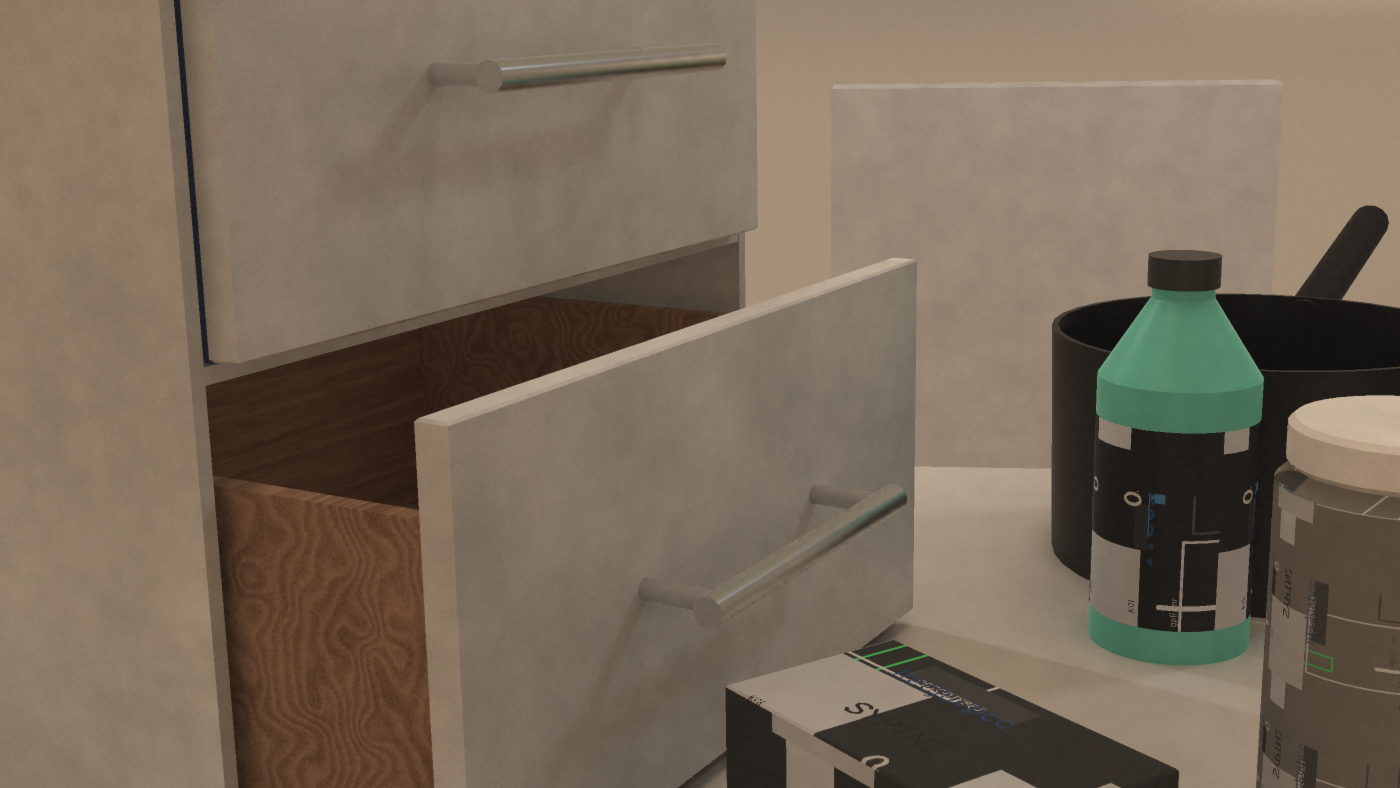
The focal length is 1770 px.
which is deeper the bottle at pixel (1176,475) or point (1309,636)
the bottle at pixel (1176,475)
What is the depth value of point (1225,665)?
about 29.4 in
How far are the bottle at pixel (1176,475) and point (456,693) from each other?
about 13.8 in
